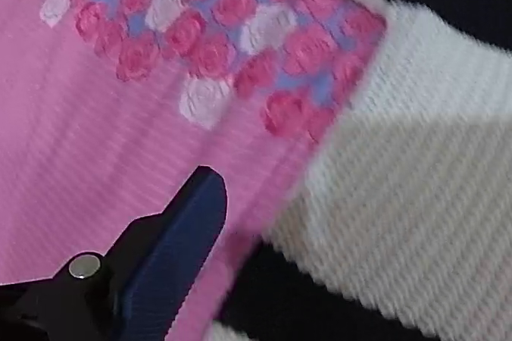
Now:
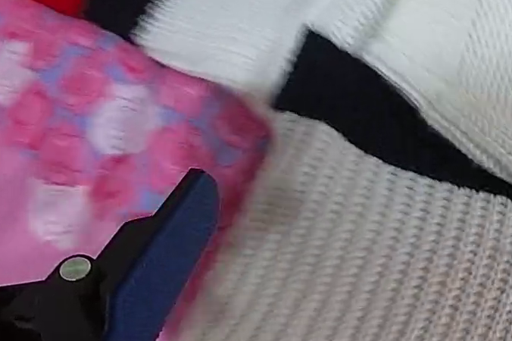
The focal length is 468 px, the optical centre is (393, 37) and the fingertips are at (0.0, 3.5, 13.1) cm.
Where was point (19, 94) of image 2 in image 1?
[174, 21]
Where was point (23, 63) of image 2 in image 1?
out of view
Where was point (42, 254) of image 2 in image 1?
[187, 131]
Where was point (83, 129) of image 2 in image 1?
[231, 37]
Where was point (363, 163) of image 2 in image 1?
[460, 43]
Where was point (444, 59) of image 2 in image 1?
out of view
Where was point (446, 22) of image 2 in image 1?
out of view
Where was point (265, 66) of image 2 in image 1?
out of view
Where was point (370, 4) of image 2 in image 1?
out of view
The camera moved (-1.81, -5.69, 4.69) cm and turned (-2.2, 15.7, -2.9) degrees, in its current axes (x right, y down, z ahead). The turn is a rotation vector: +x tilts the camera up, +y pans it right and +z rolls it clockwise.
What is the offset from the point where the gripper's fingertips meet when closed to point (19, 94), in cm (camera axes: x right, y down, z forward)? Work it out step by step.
Match in image 1: (174, 21)
Lens distortion: too large to triangulate
Estimated depth ≈ 17.6 cm
Right of the camera ≈ -18.6 cm
Down from the camera ≈ 2.8 cm
Offset = (right, down, depth) - fingertips = (-18.6, 2.8, 17.6) - (0.0, 3.5, 13.1) = (-18.6, -0.7, 4.5) cm
Between the fingers? no
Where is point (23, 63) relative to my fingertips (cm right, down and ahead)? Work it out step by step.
Match in image 1: out of view, so can't triangulate
Estimated depth ≈ 18.5 cm
Right of the camera ≈ -19.1 cm
Down from the camera ≈ 1.3 cm
Offset = (right, down, depth) - fingertips = (-19.1, 1.3, 18.5) - (0.0, 3.5, 13.1) = (-19.1, -2.2, 5.4) cm
Between the fingers? no
